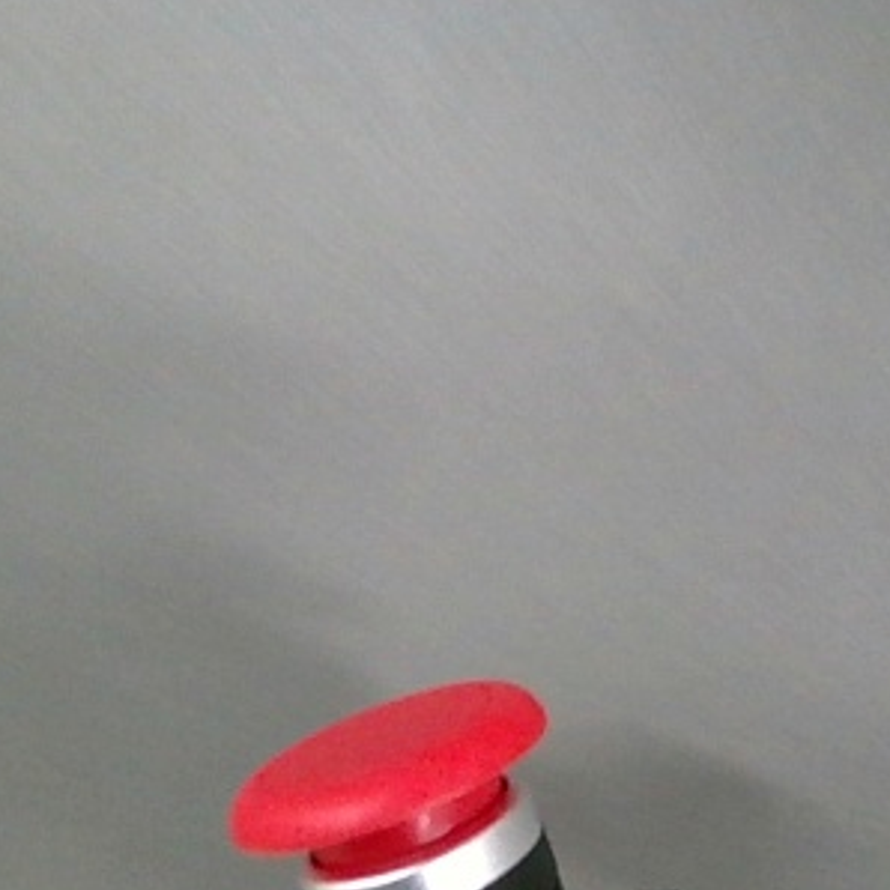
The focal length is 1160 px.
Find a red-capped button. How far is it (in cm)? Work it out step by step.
Pixel: (398, 780)
Edges: (235, 836), (538, 735)
Size in the image = sqrt((538 - 235)^2 + (836 - 735)^2) = 319 px
True size ≈ 3.5 cm
Distance = focal length * true size / size in the image = 1160 * 3.5 / 319 = 12.7 cm
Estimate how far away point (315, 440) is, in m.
0.215
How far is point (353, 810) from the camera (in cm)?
12.2
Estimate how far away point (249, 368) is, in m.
0.215
